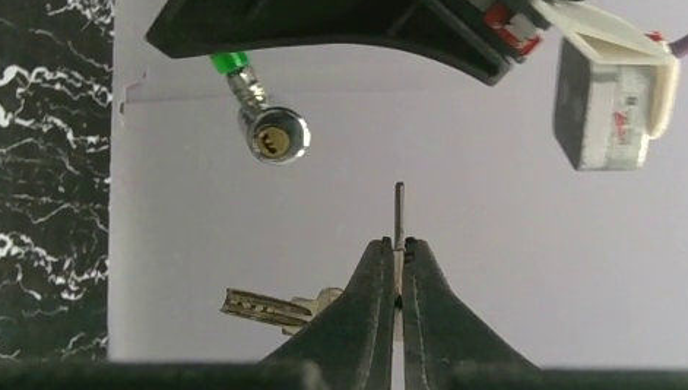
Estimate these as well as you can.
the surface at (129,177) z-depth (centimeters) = 84.2
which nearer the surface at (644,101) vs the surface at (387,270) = surface at (387,270)
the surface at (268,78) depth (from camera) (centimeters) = 80.6
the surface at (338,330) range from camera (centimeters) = 8.9
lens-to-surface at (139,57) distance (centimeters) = 85.0
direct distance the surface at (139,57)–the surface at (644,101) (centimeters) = 76.2
